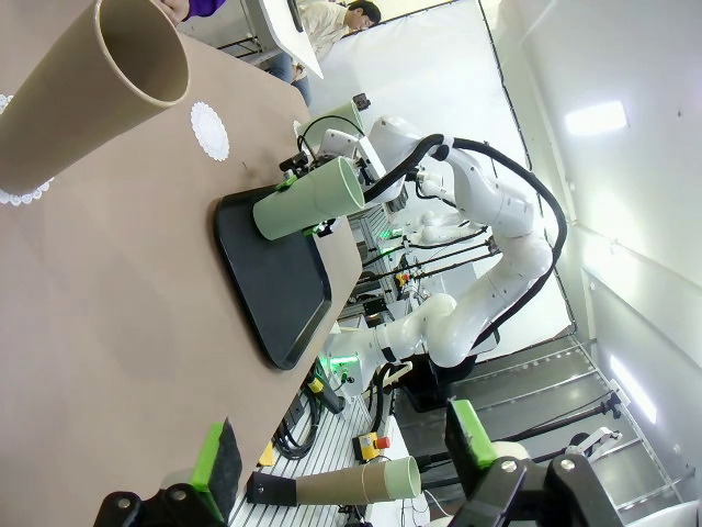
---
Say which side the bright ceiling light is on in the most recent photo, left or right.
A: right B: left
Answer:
A
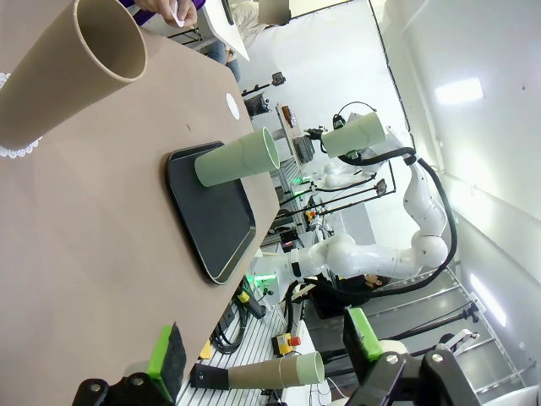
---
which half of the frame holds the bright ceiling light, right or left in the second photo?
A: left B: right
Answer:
B
